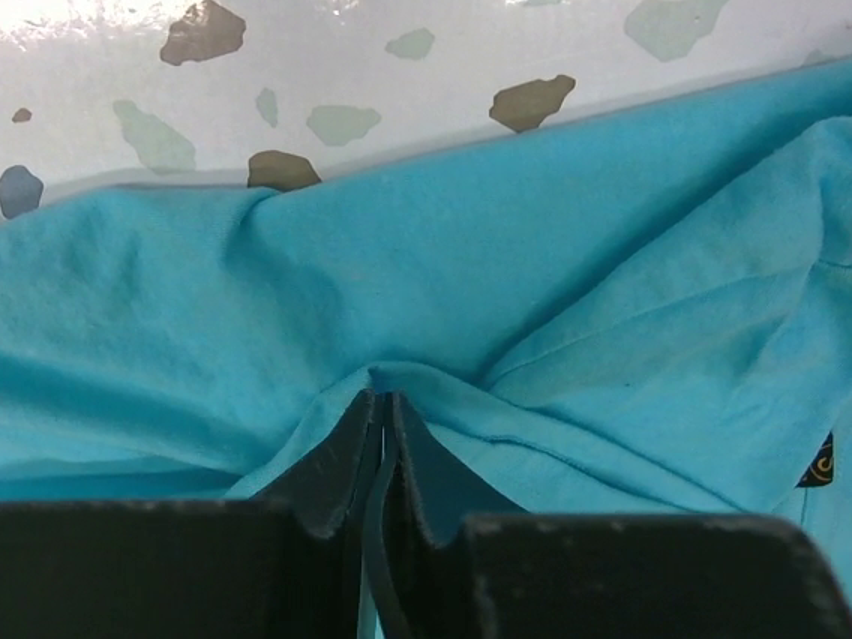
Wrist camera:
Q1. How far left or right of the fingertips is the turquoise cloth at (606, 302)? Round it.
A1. right by 5 centimetres

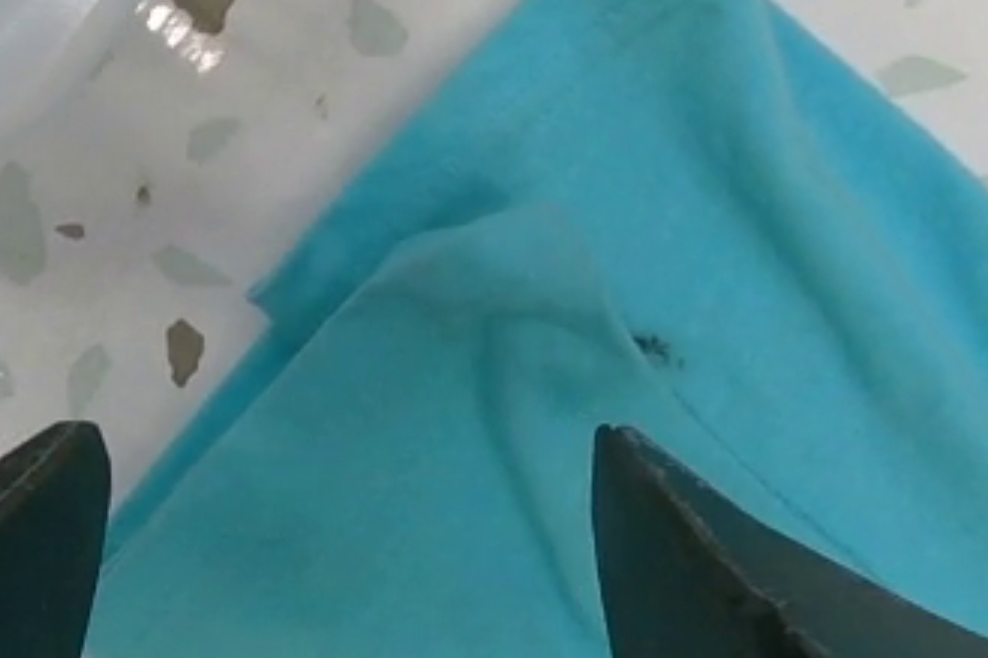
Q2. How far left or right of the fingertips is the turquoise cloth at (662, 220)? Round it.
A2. right by 6 centimetres

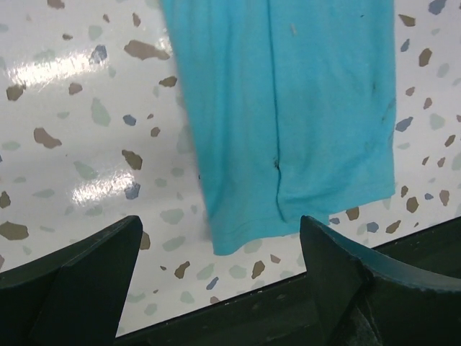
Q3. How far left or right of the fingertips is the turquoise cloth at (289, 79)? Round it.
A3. right by 5 centimetres

